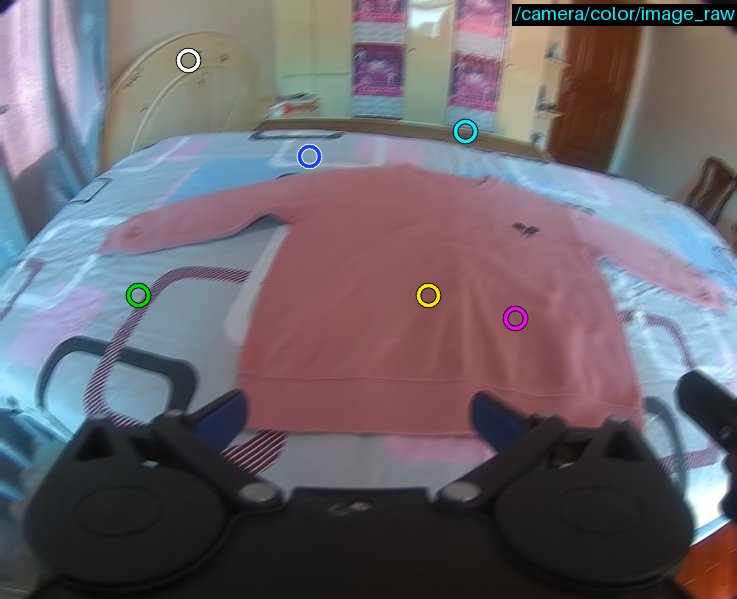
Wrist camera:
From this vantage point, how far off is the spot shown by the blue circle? 711mm
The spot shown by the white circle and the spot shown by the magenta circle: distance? 1698mm
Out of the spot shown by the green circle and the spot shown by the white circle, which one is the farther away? The spot shown by the white circle
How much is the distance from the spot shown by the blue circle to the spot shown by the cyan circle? 1845mm
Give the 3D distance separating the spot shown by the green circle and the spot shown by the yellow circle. 391mm
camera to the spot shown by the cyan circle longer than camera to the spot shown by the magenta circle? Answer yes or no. Yes
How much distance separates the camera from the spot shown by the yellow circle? 401mm
